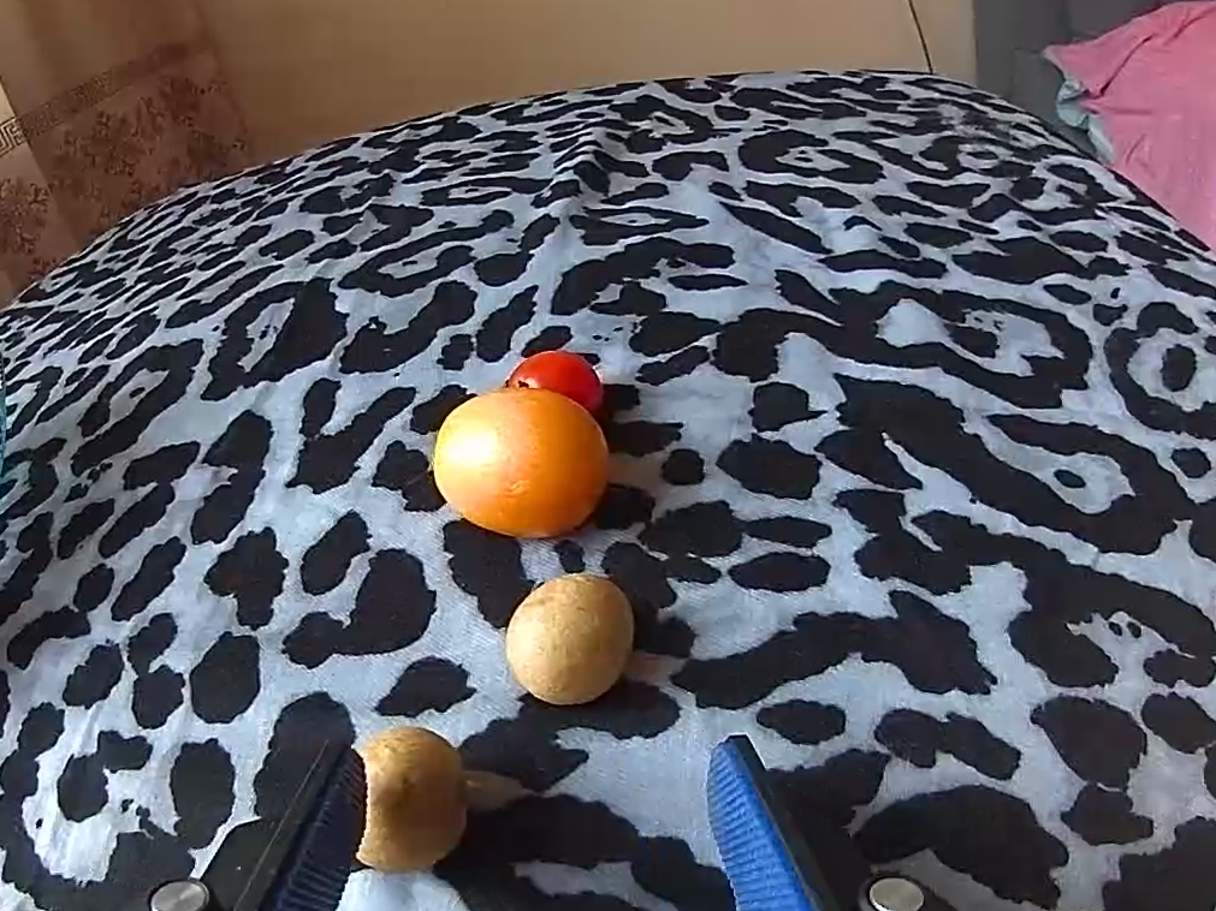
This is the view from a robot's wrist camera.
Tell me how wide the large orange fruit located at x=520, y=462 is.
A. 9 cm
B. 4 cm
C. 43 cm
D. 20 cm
B

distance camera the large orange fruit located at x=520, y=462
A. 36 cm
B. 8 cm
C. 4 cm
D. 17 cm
D

